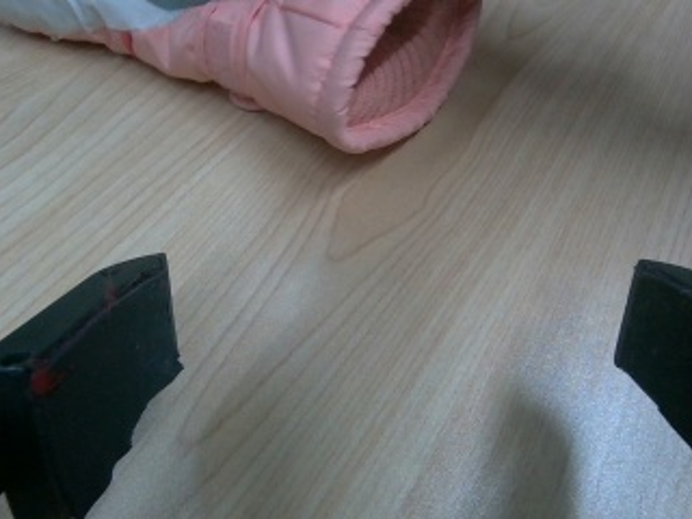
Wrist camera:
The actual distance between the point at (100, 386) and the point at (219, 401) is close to 1.7 inches.
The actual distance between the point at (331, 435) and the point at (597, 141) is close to 5.0 inches.
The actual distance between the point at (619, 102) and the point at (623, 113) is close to 0.2 inches.
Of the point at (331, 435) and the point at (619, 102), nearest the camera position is the point at (331, 435).
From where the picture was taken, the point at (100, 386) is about 2.6 inches away.
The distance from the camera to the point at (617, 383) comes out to 4.3 inches.
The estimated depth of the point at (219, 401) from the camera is 4.2 inches.
